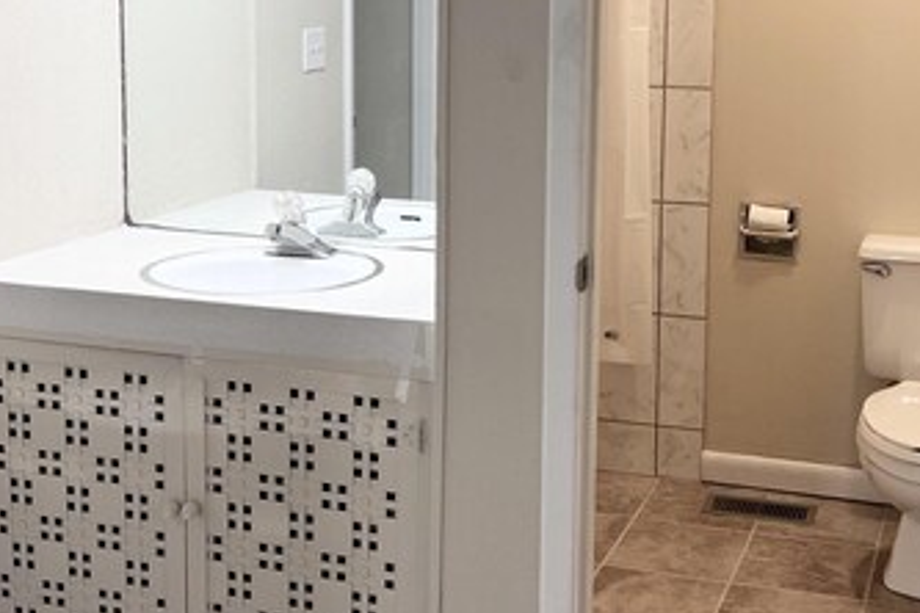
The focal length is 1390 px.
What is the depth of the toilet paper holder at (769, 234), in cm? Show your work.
Endpoints: (738, 231), (800, 231)
True span: about 15.7 cm
Span in pixels = 800 - 738 = 62 px
Depth = focal length * true span / span in pixels = 1390 * 15.7 / 62 = 352.0 cm
